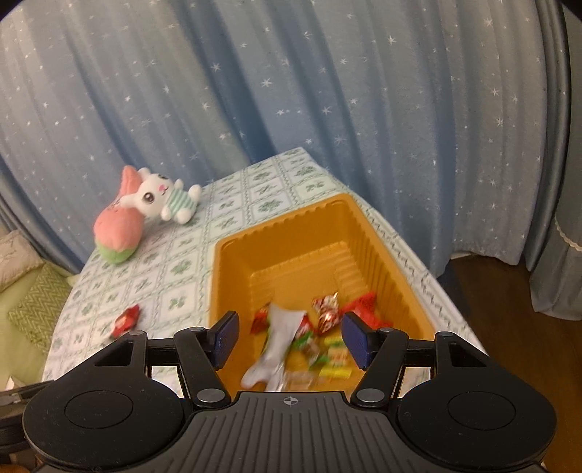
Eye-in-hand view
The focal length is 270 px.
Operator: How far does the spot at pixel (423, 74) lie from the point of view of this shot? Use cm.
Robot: 57.4 centimetres.
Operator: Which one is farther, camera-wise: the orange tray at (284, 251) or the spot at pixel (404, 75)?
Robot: The spot at pixel (404, 75).
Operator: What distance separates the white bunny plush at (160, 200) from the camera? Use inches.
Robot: 23.2 inches.
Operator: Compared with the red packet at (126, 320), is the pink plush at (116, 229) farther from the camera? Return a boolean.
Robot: True
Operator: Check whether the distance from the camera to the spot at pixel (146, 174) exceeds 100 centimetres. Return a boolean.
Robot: False
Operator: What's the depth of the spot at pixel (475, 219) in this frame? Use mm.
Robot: 1002 millimetres.
